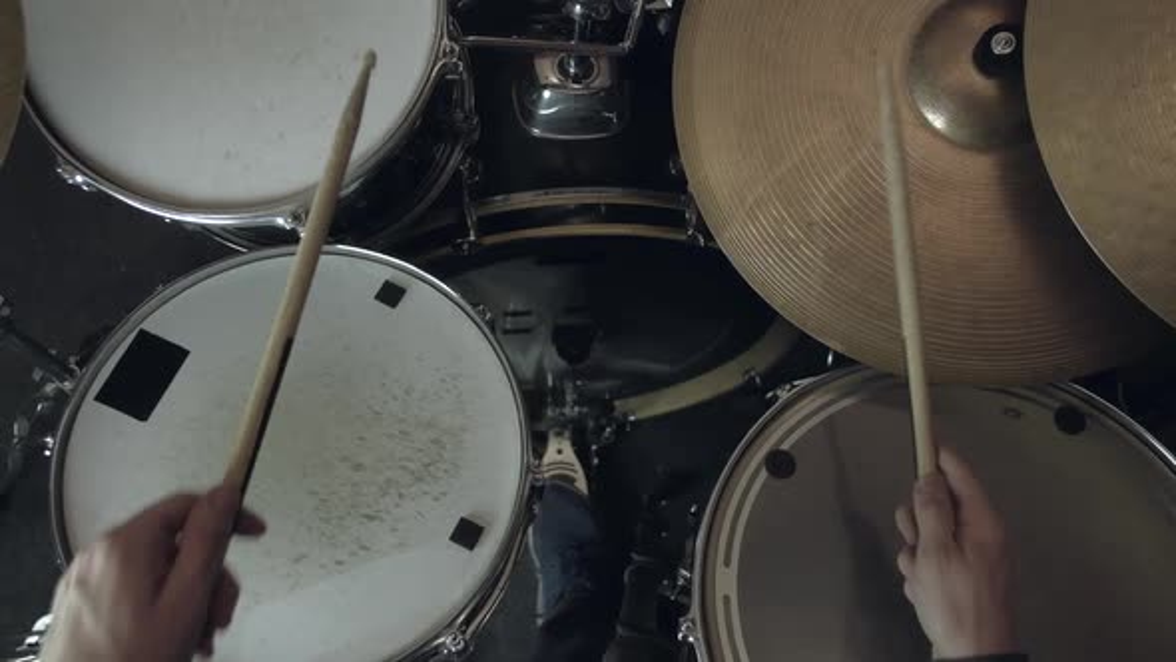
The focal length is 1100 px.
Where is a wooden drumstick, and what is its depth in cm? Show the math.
Pixel: (297, 290)
Edges: (234, 485), (373, 54)
Size in pixels = √((373 - 234)² + (485 - 54)²) = 453 px
Actual size ≈ 26.7 cm
Depth = focal length × actual size / size in pixels = 1100 × 26.7 / 453 = 64.8 cm
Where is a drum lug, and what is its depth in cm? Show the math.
Pixel: (469, 208)
Edges: (469, 254), (471, 160)
Size in pixels = √((471 - 469)² + (254 - 160)²) = 94 px
Actual size ≈ 8.9 cm
Depth = focal length × actual size / size in pixels = 1100 × 8.9 / 94 = 104.1 cm
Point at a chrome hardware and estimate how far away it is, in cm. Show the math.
Pixel: (573, 98)
Edges: (515, 96), (628, 98)
Size in pixels = √((628 - 515)² + (98 - 96)²) = 113 px
Actual size ≈ 10.5 cm
Depth = focal length × actual size / size in pixels = 1100 × 10.5 / 113 = 102.2 cm
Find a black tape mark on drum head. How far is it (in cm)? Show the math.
Pixel: (142, 375)
Edges: (114, 409), (170, 341)
Size in pixels = √((170 - 114)² + (409 - 341)²) = 88 px
Actual size ≈ 6.9 cm
Depth = focal length × actual size / size in pixels = 1100 × 6.9 / 88 = 86.2 cm
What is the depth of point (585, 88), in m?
0.998
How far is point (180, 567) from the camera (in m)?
0.613
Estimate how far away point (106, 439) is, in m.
0.850
